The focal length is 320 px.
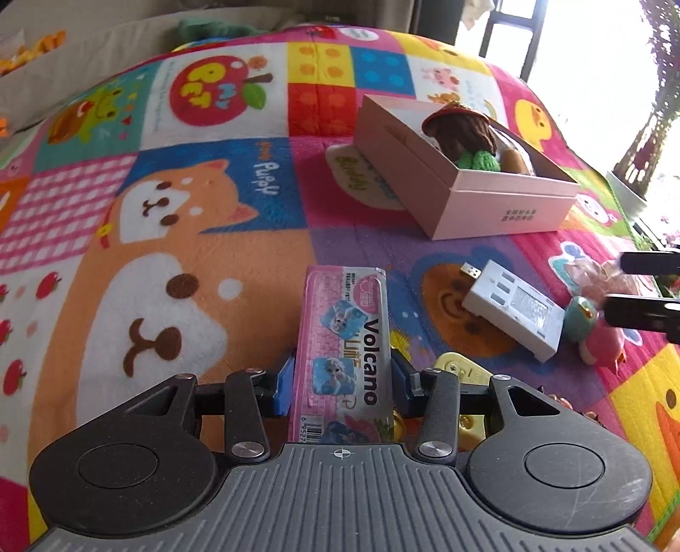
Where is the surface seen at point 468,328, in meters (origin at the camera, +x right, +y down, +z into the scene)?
(0.085, 0.032, 0.200)

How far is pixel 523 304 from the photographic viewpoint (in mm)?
197

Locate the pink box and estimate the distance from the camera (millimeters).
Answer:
[502,212], 256 millimeters

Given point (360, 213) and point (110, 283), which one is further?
point (360, 213)

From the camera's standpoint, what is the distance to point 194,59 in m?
0.350

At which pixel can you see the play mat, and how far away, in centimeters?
[170,238], 22.0 centimeters

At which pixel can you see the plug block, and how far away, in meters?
[514, 310], 0.191 meters

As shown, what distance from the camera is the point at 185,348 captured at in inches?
6.33

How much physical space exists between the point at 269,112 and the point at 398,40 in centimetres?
30.1

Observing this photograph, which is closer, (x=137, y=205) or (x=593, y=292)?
(x=593, y=292)

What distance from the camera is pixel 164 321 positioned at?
0.170 meters

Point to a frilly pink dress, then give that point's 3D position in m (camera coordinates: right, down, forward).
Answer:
[595,272], at (0.224, -0.007, 0.214)

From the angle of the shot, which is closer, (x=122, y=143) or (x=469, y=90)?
(x=122, y=143)

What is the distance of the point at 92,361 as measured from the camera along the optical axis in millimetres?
142

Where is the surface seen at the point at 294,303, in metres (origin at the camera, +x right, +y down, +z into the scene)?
(-0.029, 0.014, 0.195)

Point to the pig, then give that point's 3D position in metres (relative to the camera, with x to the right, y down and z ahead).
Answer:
(604,346), at (0.191, 0.048, 0.168)

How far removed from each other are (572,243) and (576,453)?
347 mm

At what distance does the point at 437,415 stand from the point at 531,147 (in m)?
0.382

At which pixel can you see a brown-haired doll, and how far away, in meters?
[461, 132], 0.275 meters

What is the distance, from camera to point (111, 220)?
234mm

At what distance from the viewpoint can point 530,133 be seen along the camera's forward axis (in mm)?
494

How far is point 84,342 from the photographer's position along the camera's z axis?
14.9 centimetres
